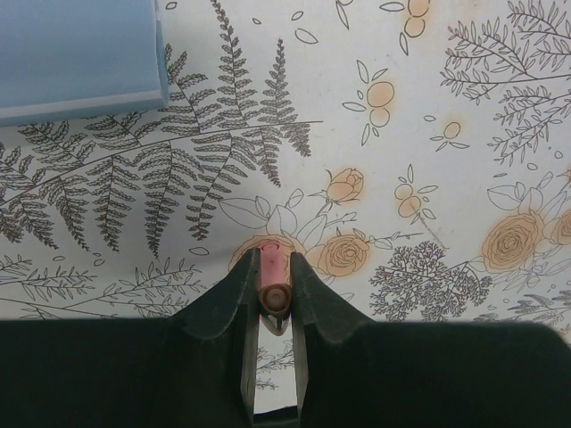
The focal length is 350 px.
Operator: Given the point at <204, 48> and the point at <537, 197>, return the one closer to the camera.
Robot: The point at <204, 48>.
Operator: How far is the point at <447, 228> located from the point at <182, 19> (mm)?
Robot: Around 164mm.
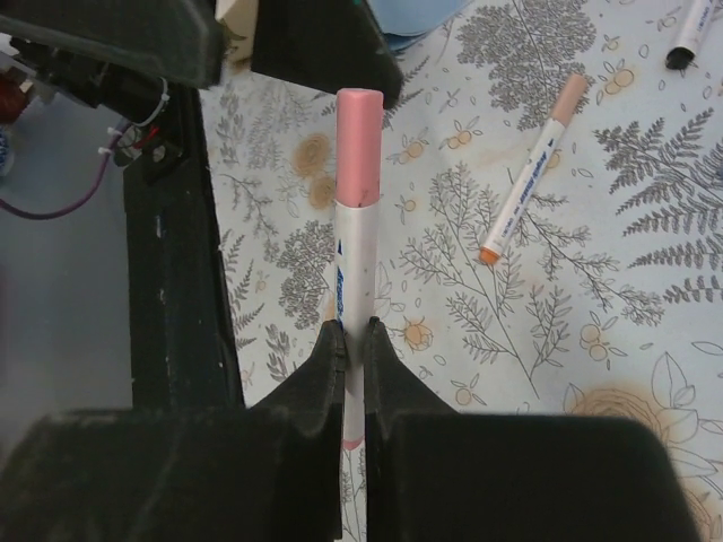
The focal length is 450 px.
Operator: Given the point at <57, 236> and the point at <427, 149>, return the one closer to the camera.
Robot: The point at <427, 149>.
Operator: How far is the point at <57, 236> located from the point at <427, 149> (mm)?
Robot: Around 536mm.
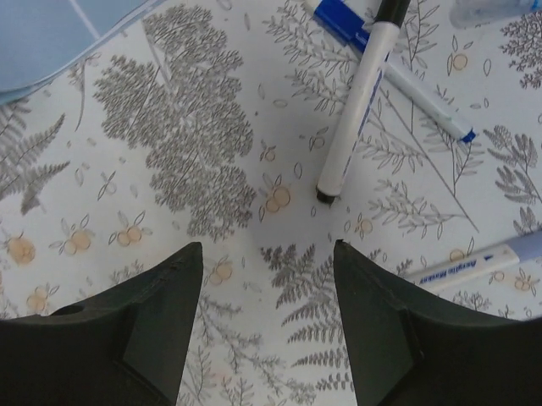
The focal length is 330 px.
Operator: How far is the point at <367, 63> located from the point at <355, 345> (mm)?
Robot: Around 126mm.
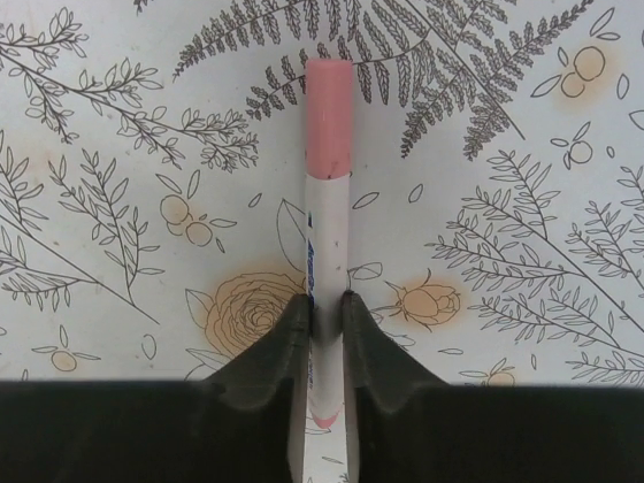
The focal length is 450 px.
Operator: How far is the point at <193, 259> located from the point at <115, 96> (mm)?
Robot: Around 53mm.
